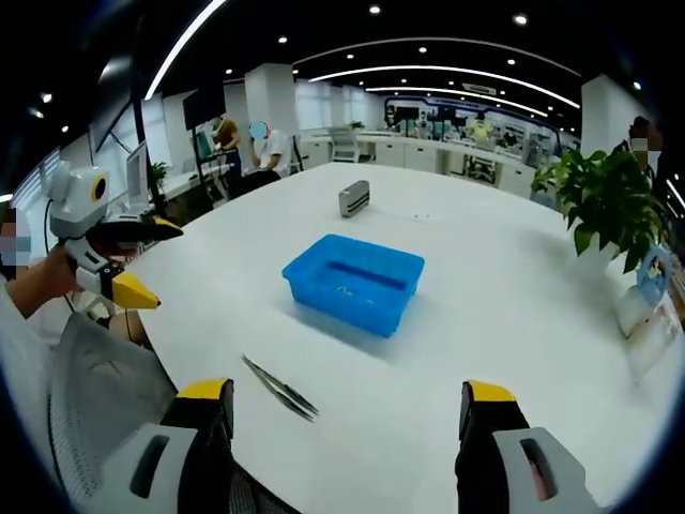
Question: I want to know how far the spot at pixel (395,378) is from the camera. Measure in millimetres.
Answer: The spot at pixel (395,378) sits about 228 mm away.

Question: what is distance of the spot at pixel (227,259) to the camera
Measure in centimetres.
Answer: It's 44.1 cm away.

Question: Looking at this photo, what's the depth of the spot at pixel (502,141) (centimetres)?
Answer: Roughly 327.8 cm.

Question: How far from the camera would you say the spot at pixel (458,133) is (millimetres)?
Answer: About 3817 mm from the camera.

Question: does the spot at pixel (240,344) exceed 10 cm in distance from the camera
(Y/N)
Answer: Y

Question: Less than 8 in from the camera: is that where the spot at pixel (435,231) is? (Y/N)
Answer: N

